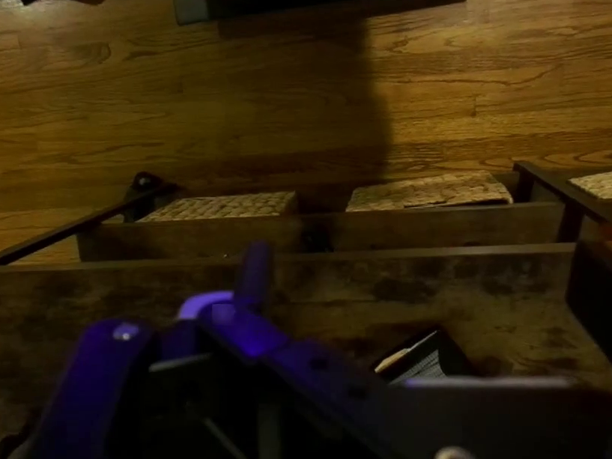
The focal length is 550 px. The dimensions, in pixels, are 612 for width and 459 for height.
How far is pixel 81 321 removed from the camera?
0.688 meters

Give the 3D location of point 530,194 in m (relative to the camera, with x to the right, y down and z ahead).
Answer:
(0.473, -0.074, 1.142)

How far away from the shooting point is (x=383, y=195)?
1162 millimetres

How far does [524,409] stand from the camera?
0.090 meters

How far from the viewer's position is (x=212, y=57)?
135.6 cm

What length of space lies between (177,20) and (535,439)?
1339mm

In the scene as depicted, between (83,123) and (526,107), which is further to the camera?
(83,123)

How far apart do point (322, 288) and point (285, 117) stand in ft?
2.690

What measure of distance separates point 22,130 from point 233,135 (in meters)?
0.585

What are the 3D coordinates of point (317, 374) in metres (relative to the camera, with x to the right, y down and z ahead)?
(0.002, 0.024, 0.090)

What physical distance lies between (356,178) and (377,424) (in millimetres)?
1316

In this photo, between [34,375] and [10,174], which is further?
[10,174]

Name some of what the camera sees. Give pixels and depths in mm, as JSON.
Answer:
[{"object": "worktop", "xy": [10, 329], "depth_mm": 706}]

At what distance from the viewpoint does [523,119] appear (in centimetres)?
127.7

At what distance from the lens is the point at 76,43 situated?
4.611 feet

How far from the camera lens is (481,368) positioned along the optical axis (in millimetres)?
622

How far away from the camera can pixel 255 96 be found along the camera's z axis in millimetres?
1365

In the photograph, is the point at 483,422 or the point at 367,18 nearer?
the point at 483,422
